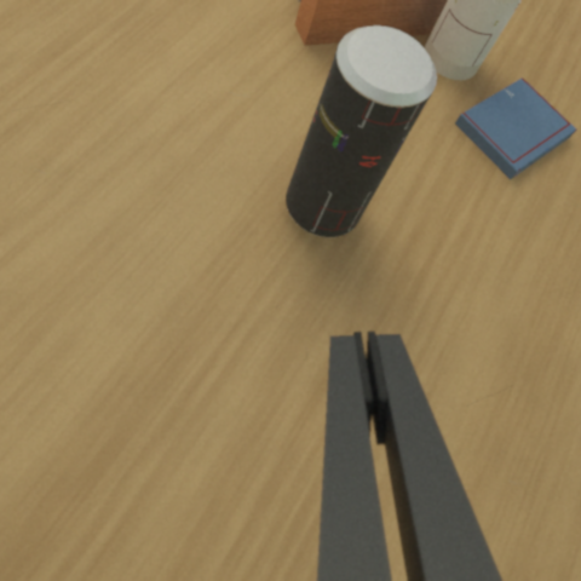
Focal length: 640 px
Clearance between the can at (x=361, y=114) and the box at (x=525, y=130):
11.8 centimetres
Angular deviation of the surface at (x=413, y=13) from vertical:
0°
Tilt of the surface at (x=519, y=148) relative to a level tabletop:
0°
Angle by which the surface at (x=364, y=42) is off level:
0°
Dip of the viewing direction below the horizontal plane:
61°
